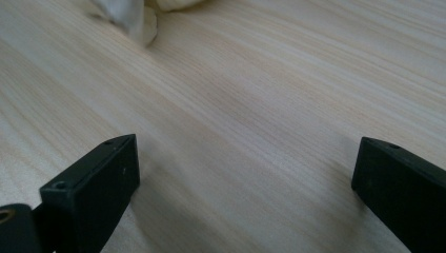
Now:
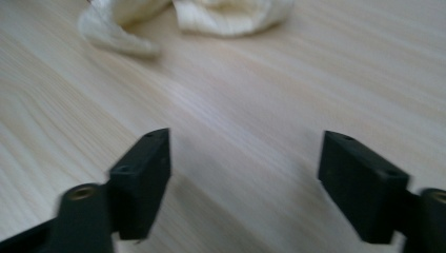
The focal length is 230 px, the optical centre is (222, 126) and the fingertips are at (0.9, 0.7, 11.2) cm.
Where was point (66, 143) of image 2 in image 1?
[32, 133]
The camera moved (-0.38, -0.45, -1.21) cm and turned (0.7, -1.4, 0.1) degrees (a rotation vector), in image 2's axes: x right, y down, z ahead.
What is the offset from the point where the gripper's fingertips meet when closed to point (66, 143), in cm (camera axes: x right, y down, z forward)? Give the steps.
In image 1: (32, 133)
Lens distortion: small
Without the rotation = (32, 133) rotated by (-0.7, 1.4, -0.1) degrees = (41, 136)
Disparity in x = 41 - 66 = -25 px
Pixels from centre = 41 - 222 = -181 px
Depth = (focal length * move right - pixels from centre * move ahead) / disparity = (230 * (-0.38) - (-181) * (-1.21)) / (-25) = (-87.4 - 219.01) / (-25) = -306.41 / (-25) = 12.3 cm
Right of the camera = (x - centre x) * depth / focal length = (66 - 222) * 12.3 / 230 = -8.3 cm
Down from the camera = (y - centre y) * depth / focal length = (143 - 126) * 12.3 / 230 = 0.9 cm
From the fingertips = (right, down, depth) - fingertips = (-8.3, 0.9, 12.3) - (0.9, 0.7, 11.2) = (-9.2, 0.2, 1.1) cm
Is that point where the fingertips would close? no
